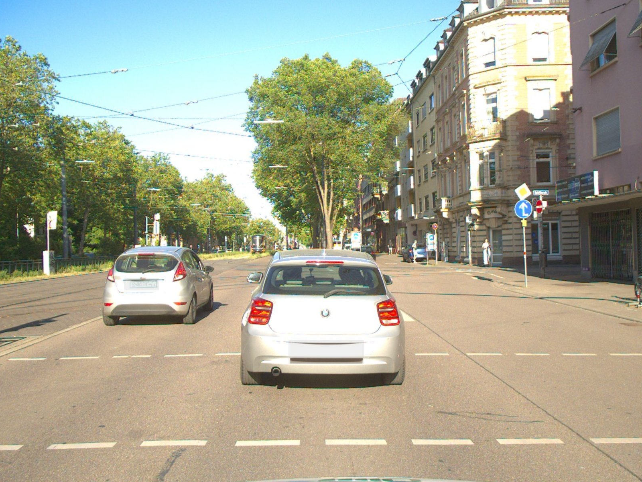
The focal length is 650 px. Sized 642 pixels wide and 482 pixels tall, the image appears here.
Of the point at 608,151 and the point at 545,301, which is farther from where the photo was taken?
the point at 608,151

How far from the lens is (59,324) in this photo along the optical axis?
40.6 ft

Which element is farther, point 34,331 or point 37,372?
point 34,331

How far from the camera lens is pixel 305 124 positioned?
2084 inches

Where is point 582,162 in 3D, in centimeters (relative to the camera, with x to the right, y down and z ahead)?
(1082, -309, 2658)

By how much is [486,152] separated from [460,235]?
9.21 meters

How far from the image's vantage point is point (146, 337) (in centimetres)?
1066

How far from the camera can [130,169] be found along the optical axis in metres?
78.6

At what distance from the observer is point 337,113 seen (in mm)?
57625

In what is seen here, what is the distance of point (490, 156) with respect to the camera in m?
41.6

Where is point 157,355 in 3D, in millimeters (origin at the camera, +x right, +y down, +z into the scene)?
(-2197, 1472, 8793)

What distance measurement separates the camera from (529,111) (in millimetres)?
41090

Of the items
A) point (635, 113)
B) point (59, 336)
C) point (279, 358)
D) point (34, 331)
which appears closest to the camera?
point (279, 358)

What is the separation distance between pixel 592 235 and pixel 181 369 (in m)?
22.2

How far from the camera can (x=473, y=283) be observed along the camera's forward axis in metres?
24.1

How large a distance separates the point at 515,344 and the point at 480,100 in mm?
35184

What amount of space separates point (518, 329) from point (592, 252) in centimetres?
1647

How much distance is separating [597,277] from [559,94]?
63.1 feet

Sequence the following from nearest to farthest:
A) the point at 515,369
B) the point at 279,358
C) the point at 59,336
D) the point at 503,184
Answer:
the point at 279,358 < the point at 515,369 < the point at 59,336 < the point at 503,184

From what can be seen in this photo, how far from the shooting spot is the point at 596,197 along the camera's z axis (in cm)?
2219

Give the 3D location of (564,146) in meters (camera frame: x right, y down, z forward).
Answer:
(15.58, -5.79, 41.04)

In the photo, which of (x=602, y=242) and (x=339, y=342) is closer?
(x=339, y=342)

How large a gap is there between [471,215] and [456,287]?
71.0 feet
